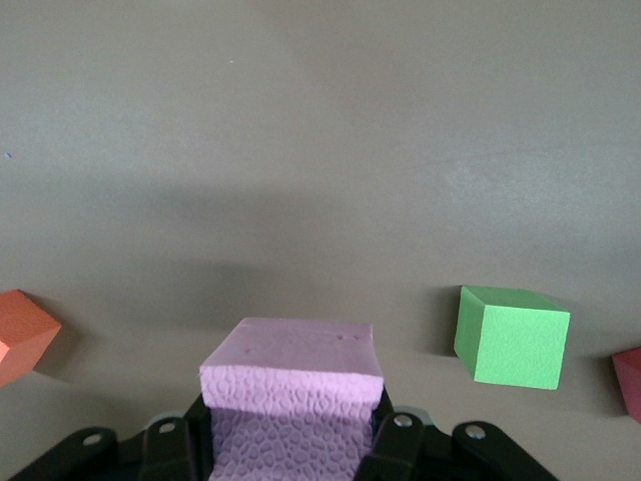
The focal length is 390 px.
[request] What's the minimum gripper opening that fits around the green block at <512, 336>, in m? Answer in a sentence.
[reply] The span of the green block at <512, 336> from edge to edge is 0.081 m.
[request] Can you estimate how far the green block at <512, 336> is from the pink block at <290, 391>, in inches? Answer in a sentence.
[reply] The distance separating the pink block at <290, 391> and the green block at <512, 336> is roughly 8.7 in.
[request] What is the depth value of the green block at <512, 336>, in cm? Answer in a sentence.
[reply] The green block at <512, 336> lies at roughly 28.3 cm from the camera.
